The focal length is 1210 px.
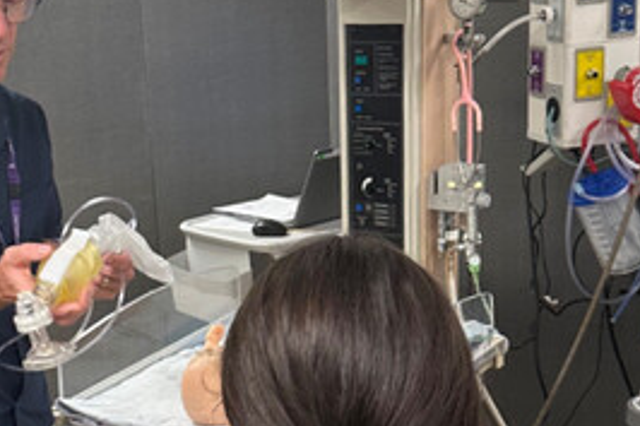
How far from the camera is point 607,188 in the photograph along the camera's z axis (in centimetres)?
293

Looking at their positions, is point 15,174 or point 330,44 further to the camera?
point 330,44

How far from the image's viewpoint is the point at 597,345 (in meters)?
3.52

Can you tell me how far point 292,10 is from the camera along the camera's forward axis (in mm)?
3825

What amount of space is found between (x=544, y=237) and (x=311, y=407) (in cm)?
262

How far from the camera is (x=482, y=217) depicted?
3.58 meters

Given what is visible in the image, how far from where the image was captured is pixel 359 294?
1.01 metres

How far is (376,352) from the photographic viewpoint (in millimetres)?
985

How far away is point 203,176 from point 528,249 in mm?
1027

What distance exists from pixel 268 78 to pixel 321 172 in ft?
3.68

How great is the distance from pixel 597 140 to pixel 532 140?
1.18ft

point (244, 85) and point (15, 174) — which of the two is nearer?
point (15, 174)

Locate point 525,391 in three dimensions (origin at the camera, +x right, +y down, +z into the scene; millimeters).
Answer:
(600, 525, 3628)

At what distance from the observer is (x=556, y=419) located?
11.8 ft

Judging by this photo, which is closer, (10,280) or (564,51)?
(10,280)

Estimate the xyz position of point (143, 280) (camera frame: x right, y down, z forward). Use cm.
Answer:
(-55, 21, 374)

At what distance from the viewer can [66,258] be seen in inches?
69.8

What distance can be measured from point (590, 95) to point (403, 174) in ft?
2.80

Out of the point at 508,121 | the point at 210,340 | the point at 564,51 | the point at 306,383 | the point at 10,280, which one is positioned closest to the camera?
the point at 306,383

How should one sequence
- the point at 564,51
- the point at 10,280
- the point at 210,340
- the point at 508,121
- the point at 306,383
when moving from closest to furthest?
the point at 306,383, the point at 10,280, the point at 210,340, the point at 564,51, the point at 508,121

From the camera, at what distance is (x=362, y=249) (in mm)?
1078

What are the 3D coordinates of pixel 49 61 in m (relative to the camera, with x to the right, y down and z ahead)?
(-0.80, -0.45, 3.51)

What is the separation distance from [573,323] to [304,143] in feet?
3.34
